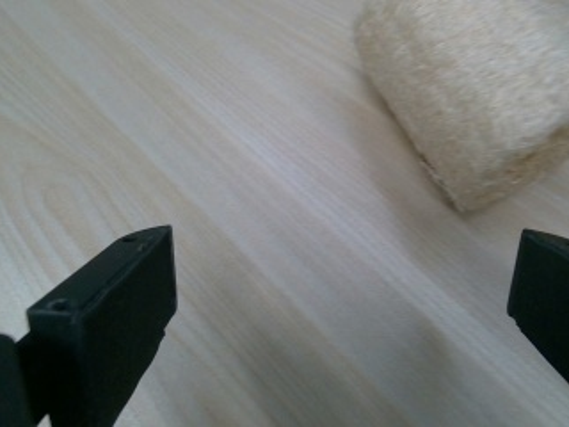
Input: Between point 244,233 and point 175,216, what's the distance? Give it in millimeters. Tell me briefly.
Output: Roughly 27mm.
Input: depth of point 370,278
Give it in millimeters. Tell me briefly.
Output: Depth: 129mm.
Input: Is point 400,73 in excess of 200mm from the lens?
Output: No.
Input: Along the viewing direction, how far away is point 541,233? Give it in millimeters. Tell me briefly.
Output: Estimated at 82mm.
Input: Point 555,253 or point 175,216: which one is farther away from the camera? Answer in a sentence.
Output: Point 175,216 is the more distant one.
